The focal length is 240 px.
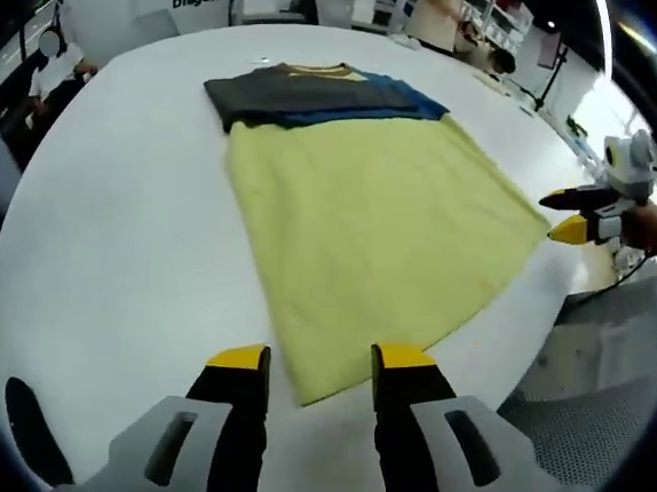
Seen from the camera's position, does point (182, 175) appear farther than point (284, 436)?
Yes

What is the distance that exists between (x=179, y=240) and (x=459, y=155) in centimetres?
32.7

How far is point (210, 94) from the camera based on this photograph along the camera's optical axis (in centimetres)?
24.3

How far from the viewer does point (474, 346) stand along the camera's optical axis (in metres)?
0.144

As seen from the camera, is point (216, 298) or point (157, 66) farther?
point (157, 66)

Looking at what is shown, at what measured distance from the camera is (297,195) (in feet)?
0.590

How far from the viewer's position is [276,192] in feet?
0.580

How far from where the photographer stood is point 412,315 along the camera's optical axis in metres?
0.148

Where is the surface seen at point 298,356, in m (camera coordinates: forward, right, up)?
(0.123, -0.016, -0.061)

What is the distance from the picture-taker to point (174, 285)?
0.129 meters

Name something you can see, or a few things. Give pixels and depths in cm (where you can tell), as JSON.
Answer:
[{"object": "white desk", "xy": [112, 229]}, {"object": "garment", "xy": [370, 222], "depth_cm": 18.0}]

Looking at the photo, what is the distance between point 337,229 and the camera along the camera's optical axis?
171 mm

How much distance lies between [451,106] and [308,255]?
1.480ft

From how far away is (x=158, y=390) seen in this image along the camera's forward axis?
9.4cm

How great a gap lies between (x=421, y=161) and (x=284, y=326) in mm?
216

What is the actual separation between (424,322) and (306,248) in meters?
0.093

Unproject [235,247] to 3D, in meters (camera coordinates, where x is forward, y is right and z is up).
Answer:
(0.151, -0.061, -0.001)

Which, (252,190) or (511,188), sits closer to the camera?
(252,190)
